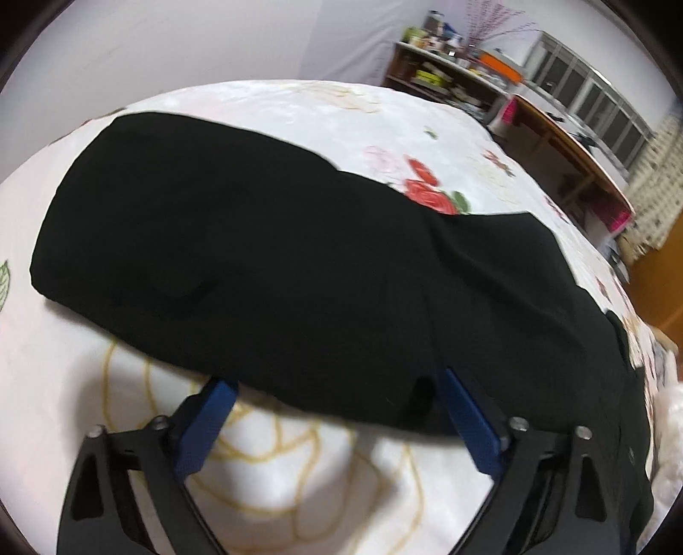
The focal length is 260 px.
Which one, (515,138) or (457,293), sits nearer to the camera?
(457,293)

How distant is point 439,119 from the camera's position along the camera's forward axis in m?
0.482

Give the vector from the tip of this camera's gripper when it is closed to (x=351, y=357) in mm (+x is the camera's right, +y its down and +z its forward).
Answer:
(6, -7, -21)

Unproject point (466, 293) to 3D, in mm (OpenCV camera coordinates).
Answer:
(83, 0, 154)

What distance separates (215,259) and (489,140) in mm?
1095

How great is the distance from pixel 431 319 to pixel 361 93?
0.378 metres

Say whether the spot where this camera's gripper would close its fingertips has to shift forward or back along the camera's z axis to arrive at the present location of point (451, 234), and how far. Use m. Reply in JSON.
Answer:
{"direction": "forward", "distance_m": 0.052}

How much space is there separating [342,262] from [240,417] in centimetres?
9.0

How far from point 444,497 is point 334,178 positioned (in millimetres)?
204

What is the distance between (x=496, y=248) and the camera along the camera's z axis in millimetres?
172

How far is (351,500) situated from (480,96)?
71.35 inches

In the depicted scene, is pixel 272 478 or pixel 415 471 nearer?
pixel 272 478

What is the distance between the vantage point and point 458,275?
0.534ft

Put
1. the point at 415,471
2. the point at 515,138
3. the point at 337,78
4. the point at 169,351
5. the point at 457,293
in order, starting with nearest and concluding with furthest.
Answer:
the point at 169,351 → the point at 415,471 → the point at 457,293 → the point at 337,78 → the point at 515,138

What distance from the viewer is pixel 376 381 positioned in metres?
0.110

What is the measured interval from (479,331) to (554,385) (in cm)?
7.0

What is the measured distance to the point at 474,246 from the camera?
0.580 ft

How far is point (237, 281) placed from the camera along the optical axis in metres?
0.102

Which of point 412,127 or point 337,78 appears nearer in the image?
point 412,127

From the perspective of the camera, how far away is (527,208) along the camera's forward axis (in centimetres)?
45.4

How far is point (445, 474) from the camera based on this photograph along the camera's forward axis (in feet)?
0.392

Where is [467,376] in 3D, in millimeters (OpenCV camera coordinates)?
(53, 34, 95)

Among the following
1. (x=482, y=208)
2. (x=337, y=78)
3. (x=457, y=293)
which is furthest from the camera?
(x=337, y=78)

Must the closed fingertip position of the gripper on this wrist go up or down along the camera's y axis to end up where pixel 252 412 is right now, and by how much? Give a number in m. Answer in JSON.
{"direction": "down", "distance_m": 0.021}

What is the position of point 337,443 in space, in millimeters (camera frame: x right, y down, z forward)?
(0, 74, 115)

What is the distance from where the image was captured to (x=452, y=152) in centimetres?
39.6

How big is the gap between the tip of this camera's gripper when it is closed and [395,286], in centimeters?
5.0
